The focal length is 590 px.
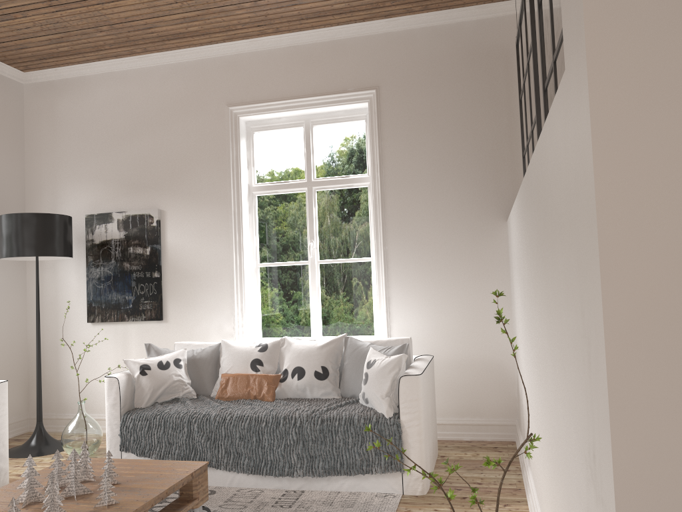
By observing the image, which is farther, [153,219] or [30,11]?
[153,219]

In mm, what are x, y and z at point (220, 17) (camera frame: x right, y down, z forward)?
(-867, -1717, 4258)

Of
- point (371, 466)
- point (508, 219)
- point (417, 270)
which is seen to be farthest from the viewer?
point (417, 270)

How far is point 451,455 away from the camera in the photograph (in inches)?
151

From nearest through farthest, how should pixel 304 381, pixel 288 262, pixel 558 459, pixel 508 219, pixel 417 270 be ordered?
pixel 558 459 → pixel 304 381 → pixel 508 219 → pixel 417 270 → pixel 288 262

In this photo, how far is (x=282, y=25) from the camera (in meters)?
4.42

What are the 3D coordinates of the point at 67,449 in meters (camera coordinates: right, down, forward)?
(-1.91, 1.34, 4.12)

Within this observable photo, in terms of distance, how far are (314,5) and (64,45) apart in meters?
2.03

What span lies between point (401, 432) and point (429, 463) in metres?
0.31

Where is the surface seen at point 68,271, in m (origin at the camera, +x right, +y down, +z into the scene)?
(-2.32, 0.13, 5.03)

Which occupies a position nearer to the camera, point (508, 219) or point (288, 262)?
point (508, 219)

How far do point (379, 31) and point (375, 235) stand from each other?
60.5 inches

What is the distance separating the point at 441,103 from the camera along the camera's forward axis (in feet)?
14.2

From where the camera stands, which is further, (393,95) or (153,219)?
(153,219)

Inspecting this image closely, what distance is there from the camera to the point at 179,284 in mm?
4780

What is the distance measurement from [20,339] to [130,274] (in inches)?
45.8

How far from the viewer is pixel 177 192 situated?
482 centimetres

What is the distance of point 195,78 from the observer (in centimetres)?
482

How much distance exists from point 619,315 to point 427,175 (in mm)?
3498

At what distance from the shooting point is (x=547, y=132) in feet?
5.00

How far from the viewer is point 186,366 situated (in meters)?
3.90

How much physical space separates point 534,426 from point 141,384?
2.38m

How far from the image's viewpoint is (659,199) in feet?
3.00
